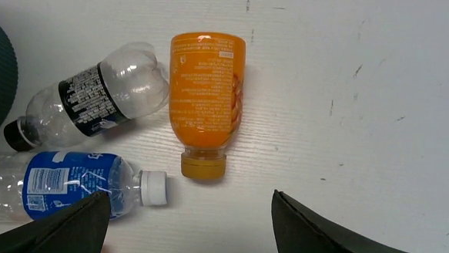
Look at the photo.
* **lateral gap from the jaws to the blue-labelled bottle at pixel (x=72, y=183):** Left 10 cm
* **range to the orange bottle at pixel (x=206, y=99):** 23 cm
* **remaining stroke from fingertips to the blue-labelled bottle at pixel (x=72, y=183):** 6 cm
